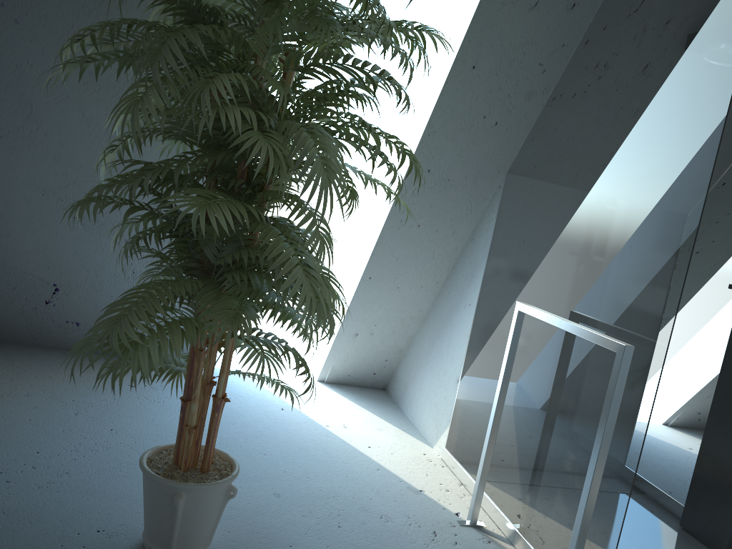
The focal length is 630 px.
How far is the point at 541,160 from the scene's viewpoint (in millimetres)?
2567

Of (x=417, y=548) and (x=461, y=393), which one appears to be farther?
(x=461, y=393)

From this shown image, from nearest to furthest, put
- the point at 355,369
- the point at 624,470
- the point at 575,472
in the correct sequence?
the point at 624,470 → the point at 575,472 → the point at 355,369

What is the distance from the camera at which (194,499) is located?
1.73 meters

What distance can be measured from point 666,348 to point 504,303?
0.96m

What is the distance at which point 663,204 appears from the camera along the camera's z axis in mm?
1842

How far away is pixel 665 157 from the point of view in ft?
6.13

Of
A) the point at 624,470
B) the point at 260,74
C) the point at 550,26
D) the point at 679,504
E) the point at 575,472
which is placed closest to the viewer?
the point at 260,74

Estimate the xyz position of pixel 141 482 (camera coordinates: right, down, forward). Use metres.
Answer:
(-0.78, 0.72, 2.20)

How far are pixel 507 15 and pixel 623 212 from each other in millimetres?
888

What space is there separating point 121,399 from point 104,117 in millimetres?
1269

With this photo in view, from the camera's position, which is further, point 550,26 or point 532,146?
point 532,146

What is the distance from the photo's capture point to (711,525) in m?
2.62

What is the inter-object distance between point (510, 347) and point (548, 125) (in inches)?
36.5

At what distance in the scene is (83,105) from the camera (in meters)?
2.48

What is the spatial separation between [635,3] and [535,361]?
1.29m

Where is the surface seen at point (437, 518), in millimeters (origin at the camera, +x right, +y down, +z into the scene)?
(270, 916, 2379)

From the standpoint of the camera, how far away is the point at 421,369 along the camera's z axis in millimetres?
3437

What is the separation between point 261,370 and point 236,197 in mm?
766

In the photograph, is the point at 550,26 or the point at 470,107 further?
the point at 470,107

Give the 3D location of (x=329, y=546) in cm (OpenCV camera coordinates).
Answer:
(-12, 87, 203)

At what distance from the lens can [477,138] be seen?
272 cm

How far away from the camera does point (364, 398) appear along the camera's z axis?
3698 mm
